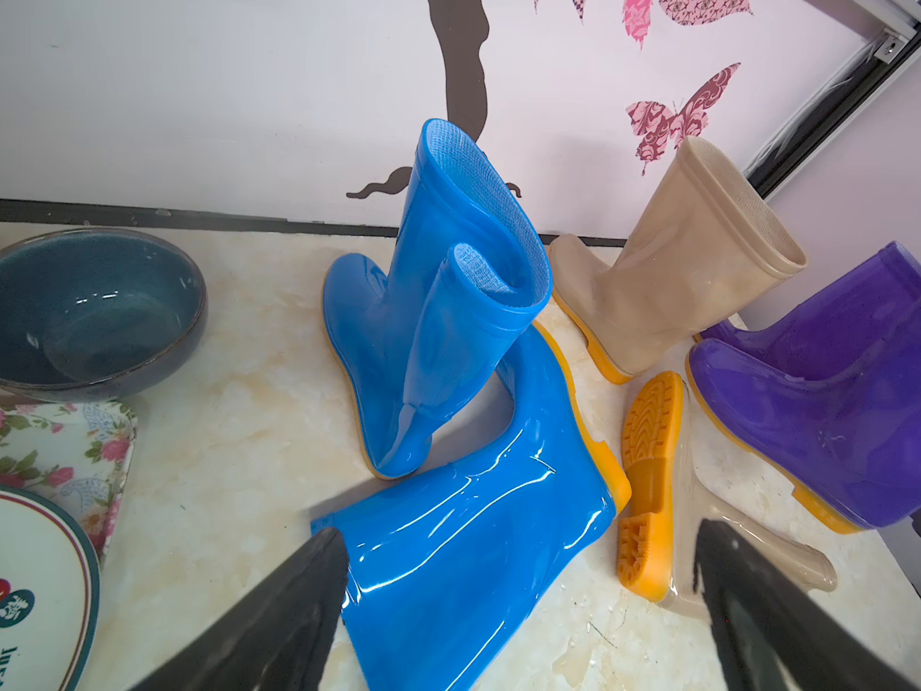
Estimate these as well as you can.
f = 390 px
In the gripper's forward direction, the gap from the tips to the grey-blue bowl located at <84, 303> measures 23.7 centimetres.
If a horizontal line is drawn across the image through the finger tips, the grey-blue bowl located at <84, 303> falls above it.
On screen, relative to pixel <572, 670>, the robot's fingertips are higher.
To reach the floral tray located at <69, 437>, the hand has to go left.
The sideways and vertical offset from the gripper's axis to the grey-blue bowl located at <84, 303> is 36.3 centimetres to the left and 3.9 centimetres down.
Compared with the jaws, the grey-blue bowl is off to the left.
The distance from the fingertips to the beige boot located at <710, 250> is 35.7 centimetres.
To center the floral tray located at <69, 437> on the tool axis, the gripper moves 34.0 centimetres to the left and 11.2 centimetres down.
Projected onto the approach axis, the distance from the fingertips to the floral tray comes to 16.5 centimetres.
